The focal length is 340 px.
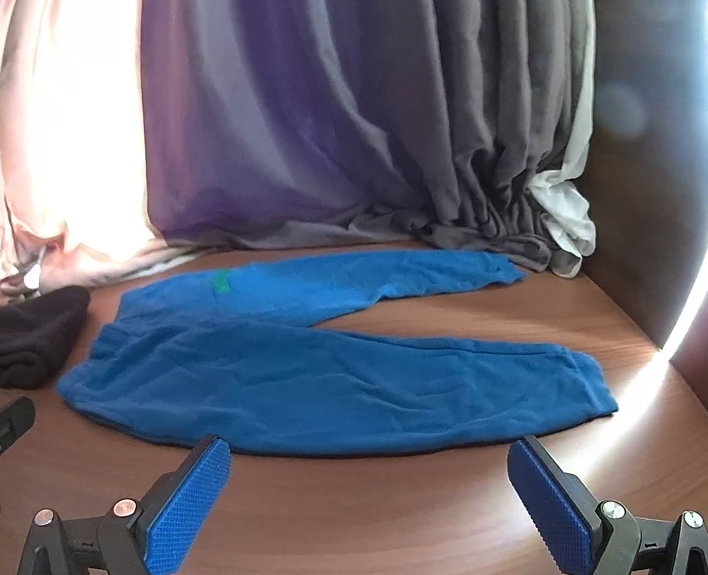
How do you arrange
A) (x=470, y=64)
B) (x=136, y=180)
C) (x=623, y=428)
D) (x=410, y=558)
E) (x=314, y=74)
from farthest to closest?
(x=136, y=180)
(x=314, y=74)
(x=470, y=64)
(x=623, y=428)
(x=410, y=558)

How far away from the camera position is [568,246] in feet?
1.586

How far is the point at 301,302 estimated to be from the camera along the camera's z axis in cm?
43.2

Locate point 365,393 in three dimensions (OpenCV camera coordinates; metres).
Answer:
(0.010, 0.097, 0.299)

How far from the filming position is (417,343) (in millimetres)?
355

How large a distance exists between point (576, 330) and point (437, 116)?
0.351m

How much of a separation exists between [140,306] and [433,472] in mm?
446

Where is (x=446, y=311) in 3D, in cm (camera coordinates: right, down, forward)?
(11.8, 2.9, 41.8)

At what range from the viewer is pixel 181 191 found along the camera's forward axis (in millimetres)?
509

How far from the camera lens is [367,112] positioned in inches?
18.64

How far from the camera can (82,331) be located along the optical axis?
0.402m

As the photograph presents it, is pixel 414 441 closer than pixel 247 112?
Yes

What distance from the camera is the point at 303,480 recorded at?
228 millimetres

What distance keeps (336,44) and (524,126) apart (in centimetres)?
29.7

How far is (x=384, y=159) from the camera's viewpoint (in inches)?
19.98

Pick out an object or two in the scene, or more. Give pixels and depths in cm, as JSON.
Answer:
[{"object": "pants", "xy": [320, 392], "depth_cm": 30.1}]

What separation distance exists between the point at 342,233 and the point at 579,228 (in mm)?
412

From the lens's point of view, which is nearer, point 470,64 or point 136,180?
point 470,64
